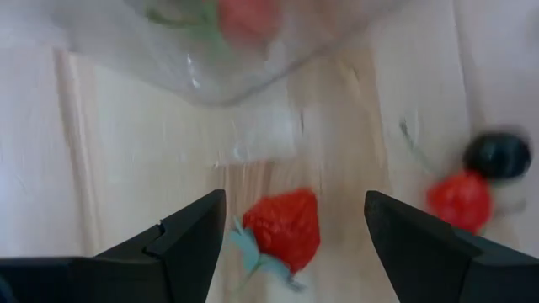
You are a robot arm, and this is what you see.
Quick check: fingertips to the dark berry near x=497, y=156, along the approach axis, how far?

0.4 inches

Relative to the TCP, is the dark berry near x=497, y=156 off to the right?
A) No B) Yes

B) Yes

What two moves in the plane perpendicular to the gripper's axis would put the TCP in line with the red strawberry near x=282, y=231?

left 0.2 inches, down 0.4 inches

